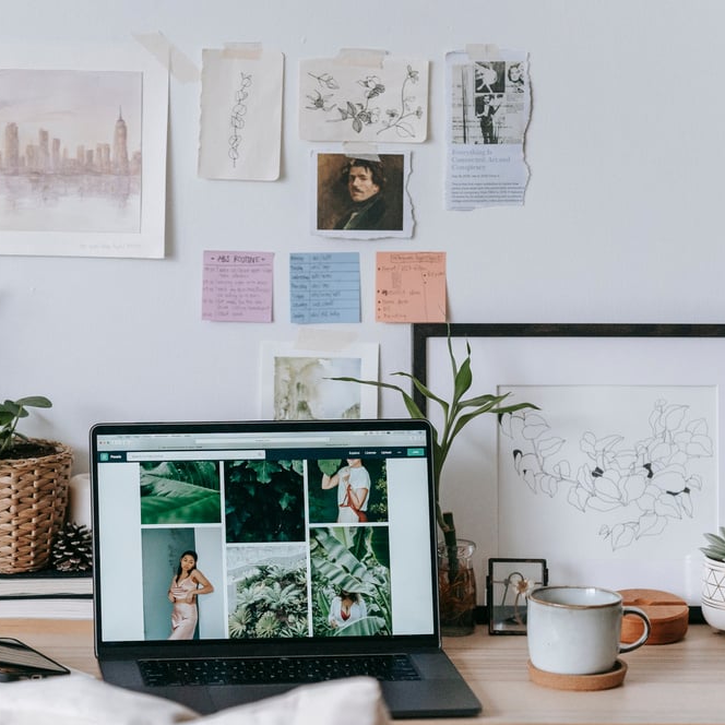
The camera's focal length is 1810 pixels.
### What's the z-distance of the laptop keyboard from the camera? A rough figure will do.
approximately 189 centimetres

### The wicker basket — depth? A rough figure will do.
approximately 199 centimetres

### Estimate depth: the laptop. A rough figure will do.
approximately 196 centimetres

